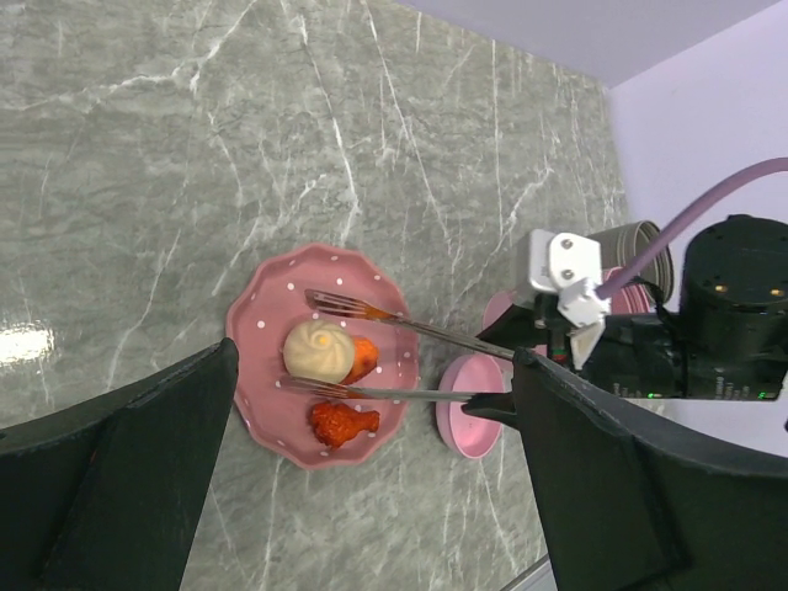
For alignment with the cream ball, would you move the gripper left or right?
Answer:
Left
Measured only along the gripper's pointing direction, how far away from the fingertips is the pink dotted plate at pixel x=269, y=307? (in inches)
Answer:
6.8 inches
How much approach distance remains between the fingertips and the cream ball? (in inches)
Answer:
5.1 inches
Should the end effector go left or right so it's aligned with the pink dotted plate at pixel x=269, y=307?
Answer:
Left
